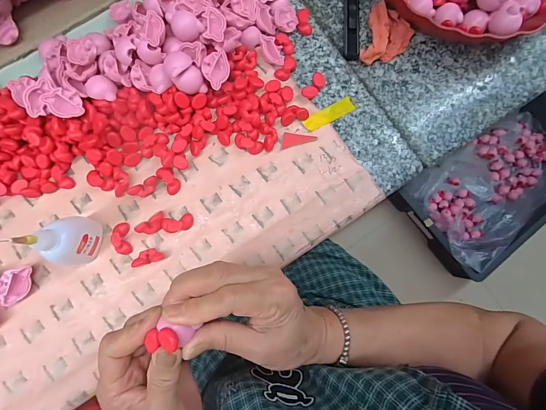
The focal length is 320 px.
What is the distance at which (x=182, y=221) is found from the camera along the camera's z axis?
0.326m

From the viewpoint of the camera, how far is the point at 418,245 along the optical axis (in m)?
1.077

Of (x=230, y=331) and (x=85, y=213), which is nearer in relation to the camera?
(x=230, y=331)

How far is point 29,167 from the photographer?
32.8cm

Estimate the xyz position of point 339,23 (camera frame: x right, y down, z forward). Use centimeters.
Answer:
(8.0, -22.1, 37.7)

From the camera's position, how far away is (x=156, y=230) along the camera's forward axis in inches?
12.88

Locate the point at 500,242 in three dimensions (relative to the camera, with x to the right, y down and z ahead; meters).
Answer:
(0.693, 0.110, 0.992)

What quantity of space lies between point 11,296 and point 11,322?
0.032 m

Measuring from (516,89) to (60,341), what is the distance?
56.3 cm

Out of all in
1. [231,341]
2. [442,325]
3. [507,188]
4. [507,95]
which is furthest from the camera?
[507,188]

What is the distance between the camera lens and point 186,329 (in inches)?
9.45

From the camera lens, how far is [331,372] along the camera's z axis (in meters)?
0.277

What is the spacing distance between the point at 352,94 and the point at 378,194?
4.62 inches

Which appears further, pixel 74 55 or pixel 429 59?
pixel 429 59

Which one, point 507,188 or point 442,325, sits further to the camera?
point 507,188

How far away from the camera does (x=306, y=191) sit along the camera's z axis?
1.115 ft

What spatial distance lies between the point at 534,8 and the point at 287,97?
0.298 m

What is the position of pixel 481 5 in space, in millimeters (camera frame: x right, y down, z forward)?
(232, -222, 344)

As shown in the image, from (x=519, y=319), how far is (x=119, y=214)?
0.403 metres

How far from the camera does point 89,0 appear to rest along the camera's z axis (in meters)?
0.348

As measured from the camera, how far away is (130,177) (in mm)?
338

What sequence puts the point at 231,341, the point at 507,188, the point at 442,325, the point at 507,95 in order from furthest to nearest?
the point at 507,188, the point at 507,95, the point at 442,325, the point at 231,341

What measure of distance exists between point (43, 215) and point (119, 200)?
81 millimetres
